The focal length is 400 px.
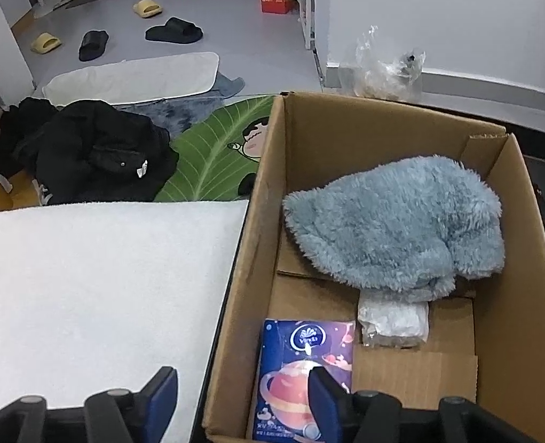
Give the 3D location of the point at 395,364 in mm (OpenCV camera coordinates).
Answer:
(75, 83, 219)

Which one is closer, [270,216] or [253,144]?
[270,216]

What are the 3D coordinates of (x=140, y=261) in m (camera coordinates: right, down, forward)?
(-0.100, 0.029, 0.288)

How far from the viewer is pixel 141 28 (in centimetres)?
162.4

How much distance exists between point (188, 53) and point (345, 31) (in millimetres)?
630

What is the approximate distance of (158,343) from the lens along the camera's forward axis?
24.8cm

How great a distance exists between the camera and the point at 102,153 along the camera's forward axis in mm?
858

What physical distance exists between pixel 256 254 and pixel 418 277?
0.090m

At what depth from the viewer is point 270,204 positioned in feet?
0.712

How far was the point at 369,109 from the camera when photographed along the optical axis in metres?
0.234

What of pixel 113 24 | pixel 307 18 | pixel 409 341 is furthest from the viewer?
pixel 113 24

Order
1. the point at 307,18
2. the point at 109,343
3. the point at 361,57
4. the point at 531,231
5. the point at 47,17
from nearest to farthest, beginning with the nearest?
the point at 531,231, the point at 109,343, the point at 361,57, the point at 307,18, the point at 47,17

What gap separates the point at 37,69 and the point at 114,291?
1737 millimetres

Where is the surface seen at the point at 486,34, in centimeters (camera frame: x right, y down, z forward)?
(67.6, -61.5, 102.5)

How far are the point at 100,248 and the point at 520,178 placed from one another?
304 mm

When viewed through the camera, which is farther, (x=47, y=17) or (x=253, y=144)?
(x=47, y=17)

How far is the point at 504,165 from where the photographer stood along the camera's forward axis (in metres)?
0.224

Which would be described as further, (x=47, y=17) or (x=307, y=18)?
(x=47, y=17)

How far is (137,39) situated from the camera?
1.540 meters

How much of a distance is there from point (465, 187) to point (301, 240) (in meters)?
0.104

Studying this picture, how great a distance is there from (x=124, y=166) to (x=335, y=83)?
2.301ft

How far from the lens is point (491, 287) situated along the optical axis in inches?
8.75

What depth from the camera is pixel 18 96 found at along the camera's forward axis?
1.264 m
